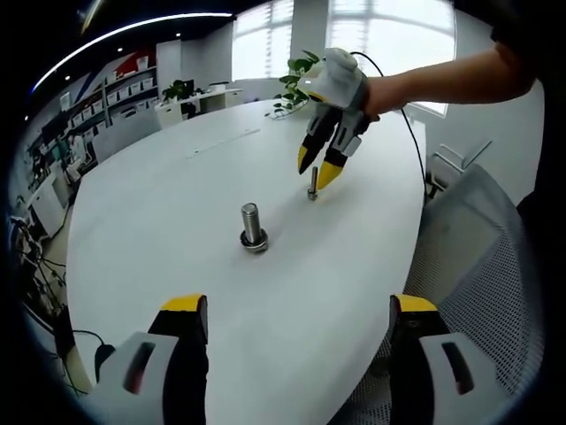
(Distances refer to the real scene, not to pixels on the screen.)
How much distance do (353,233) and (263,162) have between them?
0.904 ft

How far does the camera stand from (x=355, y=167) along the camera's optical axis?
0.439m

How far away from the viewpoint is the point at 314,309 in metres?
0.191

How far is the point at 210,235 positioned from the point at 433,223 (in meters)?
0.398

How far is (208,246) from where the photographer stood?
24.8 cm

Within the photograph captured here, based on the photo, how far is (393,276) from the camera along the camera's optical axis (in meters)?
0.221

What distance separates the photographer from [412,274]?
23.5 cm

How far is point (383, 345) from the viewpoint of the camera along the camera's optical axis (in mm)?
154

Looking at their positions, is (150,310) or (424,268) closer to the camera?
(150,310)

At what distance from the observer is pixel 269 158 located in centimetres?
44.9

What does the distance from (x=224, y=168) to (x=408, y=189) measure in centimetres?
44.5

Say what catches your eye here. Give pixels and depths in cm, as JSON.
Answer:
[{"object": "white table", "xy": [160, 186], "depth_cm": 36.0}]

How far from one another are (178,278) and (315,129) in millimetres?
296

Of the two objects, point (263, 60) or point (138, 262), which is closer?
point (138, 262)

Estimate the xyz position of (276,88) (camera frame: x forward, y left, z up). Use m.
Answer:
(2.928, 0.281, 2.440)

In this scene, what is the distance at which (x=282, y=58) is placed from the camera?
2567 millimetres

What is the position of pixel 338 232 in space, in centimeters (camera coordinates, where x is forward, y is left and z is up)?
(27.8, -7.1, -2.3)

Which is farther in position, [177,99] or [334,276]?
[177,99]
